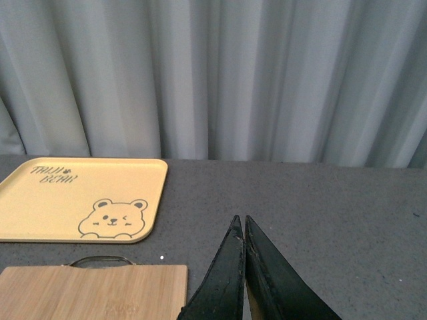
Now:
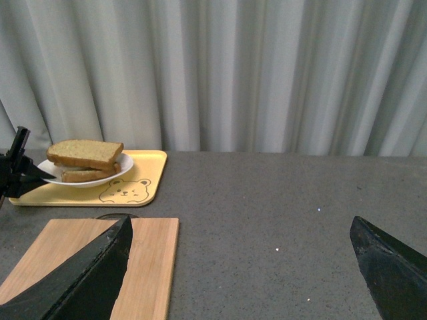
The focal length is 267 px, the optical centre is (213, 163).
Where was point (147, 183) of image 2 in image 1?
[142, 205]
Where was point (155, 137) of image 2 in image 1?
[153, 142]
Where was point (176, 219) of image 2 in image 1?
[184, 267]
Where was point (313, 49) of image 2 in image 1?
[358, 33]
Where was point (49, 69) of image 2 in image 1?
[11, 54]
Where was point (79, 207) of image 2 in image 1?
[51, 243]
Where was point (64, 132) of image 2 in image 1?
[38, 135]
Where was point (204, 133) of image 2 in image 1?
[213, 138]
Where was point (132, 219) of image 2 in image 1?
[122, 268]
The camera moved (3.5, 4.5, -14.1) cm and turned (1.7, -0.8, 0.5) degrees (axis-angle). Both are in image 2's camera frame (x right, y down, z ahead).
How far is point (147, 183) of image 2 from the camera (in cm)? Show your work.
Same point in image 1: (142, 205)
Lens distortion: small
Without the rotation = (142, 205) rotated by (-1.7, 0.8, -0.5) degrees = (146, 214)
Disparity in y = 214 - 183 = 31 px
Pixels from centre = 214 - 163 = 51 px
Depth = (focal length * move down - pixels from centre * move ahead) / disparity = (267 * 4.5 - 51 * (-14.1)) / 31 = (1201.5 - (-719.1)) / 31 = 1920.6 / 31 = 62.0 cm
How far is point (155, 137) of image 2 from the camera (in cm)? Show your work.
Same point in image 1: (153, 142)
Lens distortion: small
Without the rotation = (153, 142) rotated by (-1.7, 0.8, -0.5) degrees = (157, 151)
Disparity in y = 151 - 137 = 14 px
Pixels from centre = 151 - 163 = -12 px
Depth = (focal length * move down - pixels from centre * move ahead) / disparity = (267 * 4.5 - (-12) * (-14.1)) / 14 = (1201.5 - 169.2) / 14 = 1032.3 / 14 = 73.7 cm
